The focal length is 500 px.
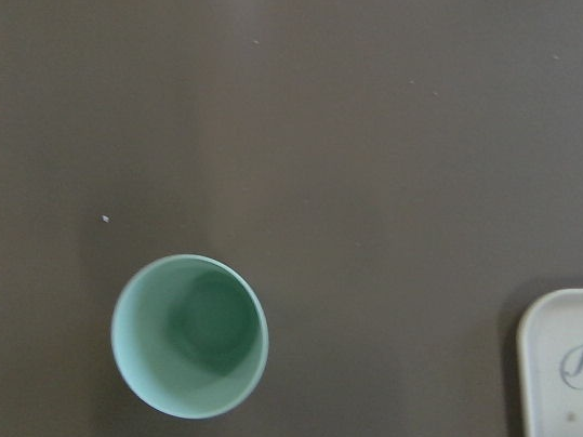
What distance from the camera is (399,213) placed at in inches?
13.08

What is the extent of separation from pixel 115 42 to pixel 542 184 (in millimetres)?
304

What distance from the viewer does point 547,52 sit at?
34.2 centimetres

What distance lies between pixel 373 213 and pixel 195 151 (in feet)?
0.41

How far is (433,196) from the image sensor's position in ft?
1.09

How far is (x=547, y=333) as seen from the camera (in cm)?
32.3

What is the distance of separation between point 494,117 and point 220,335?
232mm

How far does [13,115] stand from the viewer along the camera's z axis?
33.9 cm

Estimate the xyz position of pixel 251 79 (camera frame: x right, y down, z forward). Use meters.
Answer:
(-0.027, -0.095, 0.340)

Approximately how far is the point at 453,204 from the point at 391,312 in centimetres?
8.2

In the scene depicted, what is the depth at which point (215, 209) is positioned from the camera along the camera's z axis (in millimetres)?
333

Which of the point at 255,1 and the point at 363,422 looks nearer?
the point at 363,422

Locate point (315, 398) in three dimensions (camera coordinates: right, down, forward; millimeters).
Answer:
(15, 114, 322)

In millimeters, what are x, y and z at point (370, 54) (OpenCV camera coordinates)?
(54, -112, 342)

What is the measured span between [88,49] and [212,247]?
162 mm

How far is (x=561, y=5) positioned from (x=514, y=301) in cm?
20.5

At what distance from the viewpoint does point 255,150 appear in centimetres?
33.6

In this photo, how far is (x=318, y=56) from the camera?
0.34 meters

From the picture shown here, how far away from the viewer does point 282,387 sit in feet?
1.06
